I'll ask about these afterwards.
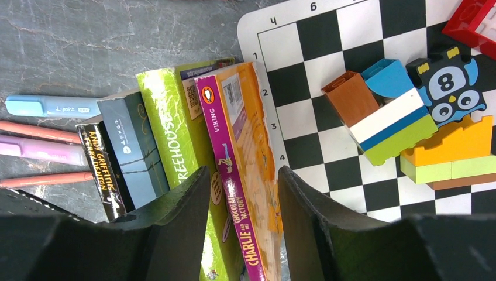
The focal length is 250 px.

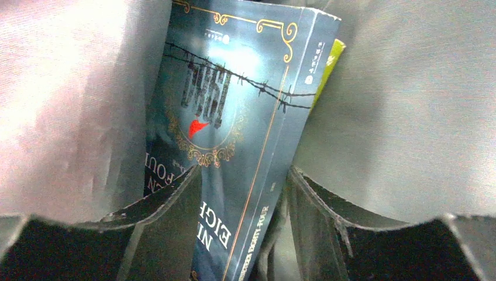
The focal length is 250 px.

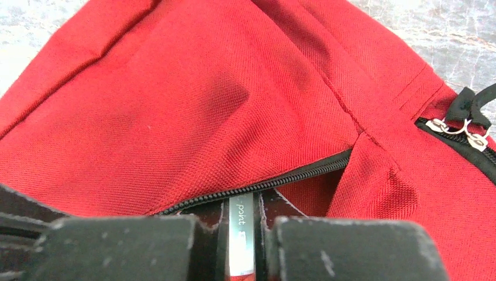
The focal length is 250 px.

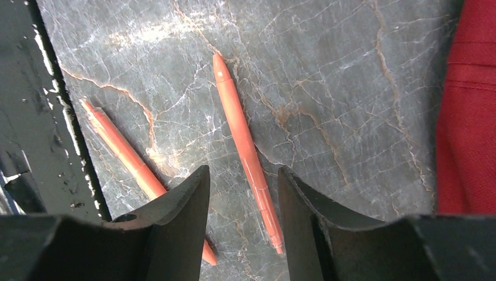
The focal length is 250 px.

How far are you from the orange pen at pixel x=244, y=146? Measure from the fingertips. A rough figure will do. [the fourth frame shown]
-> 1 inch
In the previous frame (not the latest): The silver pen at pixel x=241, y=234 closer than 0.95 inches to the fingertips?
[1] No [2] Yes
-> 1
